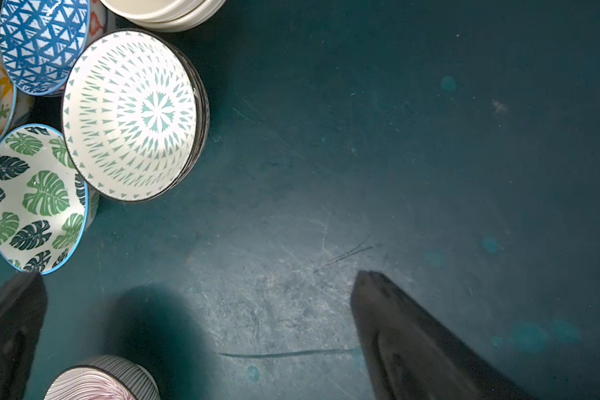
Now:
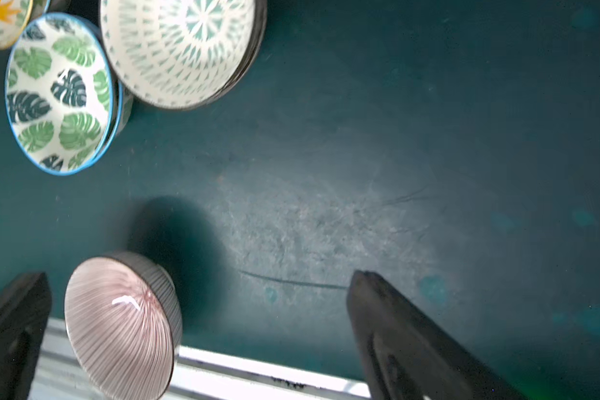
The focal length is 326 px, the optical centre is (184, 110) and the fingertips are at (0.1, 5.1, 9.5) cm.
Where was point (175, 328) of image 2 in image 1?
out of view
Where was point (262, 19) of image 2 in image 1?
[204, 111]
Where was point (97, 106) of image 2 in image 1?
[76, 202]
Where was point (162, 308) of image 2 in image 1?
out of view
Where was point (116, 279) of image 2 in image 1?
[95, 390]
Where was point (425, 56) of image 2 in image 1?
[343, 124]
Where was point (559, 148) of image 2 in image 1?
[458, 188]
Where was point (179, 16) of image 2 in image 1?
[136, 112]
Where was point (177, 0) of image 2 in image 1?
[132, 99]
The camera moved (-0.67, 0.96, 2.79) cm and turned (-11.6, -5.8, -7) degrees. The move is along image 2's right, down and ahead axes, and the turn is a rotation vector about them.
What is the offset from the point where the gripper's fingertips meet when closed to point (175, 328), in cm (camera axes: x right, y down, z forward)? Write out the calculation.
In image 1: out of view, so can't triangulate
Depth by eye ≈ 24.7 cm
Right of the camera ≈ -0.7 cm
Down from the camera ≈ 15.4 cm
From the fingertips = (right, down, depth) − fingertips = (-0.7, 15.4, 24.7) − (0.1, 5.1, 9.5) = (-0.8, 10.3, 15.2) cm
Between the fingers? no
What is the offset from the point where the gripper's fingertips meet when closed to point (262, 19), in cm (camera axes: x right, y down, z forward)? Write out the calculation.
In image 1: (204, 111)
Lens distortion: small, but non-square pixels can throw off triangulation
Depth by eye ≈ 21.0 cm
Right of the camera ≈ 5.0 cm
Down from the camera ≈ -5.5 cm
From the fingertips = (right, down, depth) − fingertips = (5.0, -5.5, 21.0) − (0.1, 5.1, 9.5) = (4.9, -10.6, 11.5) cm
Between the fingers? no
